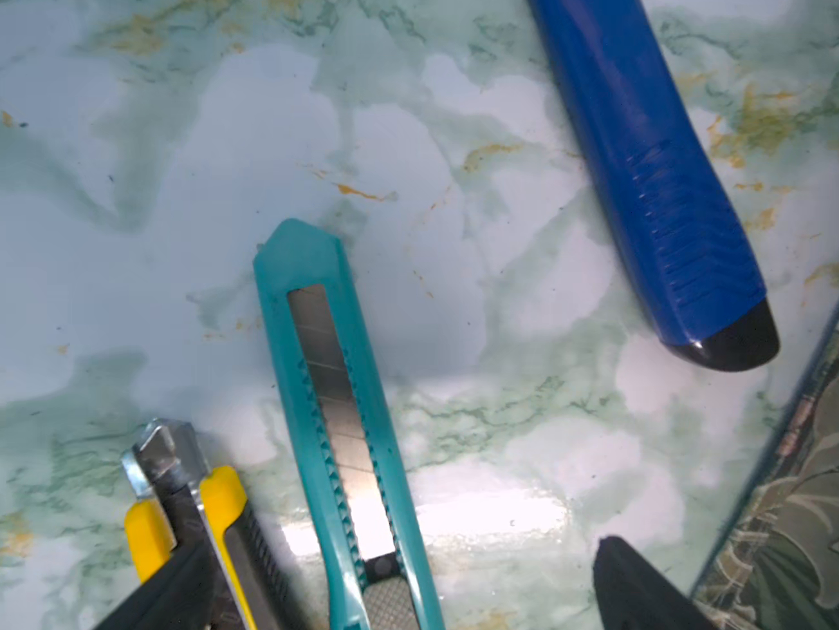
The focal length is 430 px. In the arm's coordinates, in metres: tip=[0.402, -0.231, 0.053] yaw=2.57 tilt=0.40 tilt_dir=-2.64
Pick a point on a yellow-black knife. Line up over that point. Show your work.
Yellow-black knife: pixel (227, 554)
Spot straight below the gripper: (378, 498)
Offset right in the picture ≈ -0.041 m
Offset up in the picture ≈ -0.011 m
Picture right, in the arm's axes = (cos(yaw), sin(yaw)) = (cos(2.57), sin(2.57)) = (-0.841, 0.541)
Picture up, in the arm's axes = (-sin(yaw), cos(yaw)) = (-0.541, -0.841)
Move = offset right × picture right + offset up × picture up = -0.041 × (-0.841, 0.541) + (-0.011) × (-0.541, -0.841) = (0.040, -0.013) m
Target = tip + move = (0.402, -0.231) + (0.040, -0.013) = (0.442, -0.244) m
Distance to move = √(0.040² + (-0.013)²) = 0.042 m
Lined up to begin with (within 0.02 m)? 0.042 ≥ 0.02, so no
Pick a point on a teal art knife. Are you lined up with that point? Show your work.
Teal art knife: pixel (345, 462)
Spot straight below the gripper: (378, 498)
Offset right in the picture ≈ -0.009 m
Offset up in the picture ≈ 0.010 m
Picture right, in the arm's axes = (cos(yaw), sin(yaw)) = (cos(2.57), sin(2.57)) = (-0.841, 0.541)
Picture up, in the arm's axes = (-sin(yaw), cos(yaw)) = (-0.541, -0.841)
Move = offset right × picture right + offset up × picture up = -0.009 × (-0.841, 0.541) + 0.010 × (-0.541, -0.841) = (0.002, -0.013) m
Target = tip + move = (0.402, -0.231) + (0.002, -0.013) = (0.404, -0.244) m
Distance to move = √(0.002² + (-0.013)²) = 0.013 m
Lined up (within 0.02 m)? 0.013 < 0.02, so yes
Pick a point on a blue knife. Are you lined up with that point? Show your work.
Blue knife: pixel (648, 174)
Spot straight below the gripper: (378, 498)
Offset right in the picture ≈ 0.077 m
Offset up in the picture ≈ 0.083 m
Picture right, in the arm's axes = (cos(yaw), sin(yaw)) = (cos(2.57), sin(2.57)) = (-0.841, 0.541)
Picture up, in the arm's axes = (-sin(yaw), cos(yaw)) = (-0.541, -0.841)
Move = offset right × picture right + offset up × picture up = 0.077 × (-0.841, 0.541) + 0.083 × (-0.541, -0.841) = (-0.110, -0.028) m
Target = tip + move = (0.402, -0.231) + (-0.110, -0.028) = (0.292, -0.259) m
Distance to move = √((-0.110)² + (-0.028)²) = 0.114 m
Lined up (within 0.02 m)? 0.114 ≥ 0.02, so no
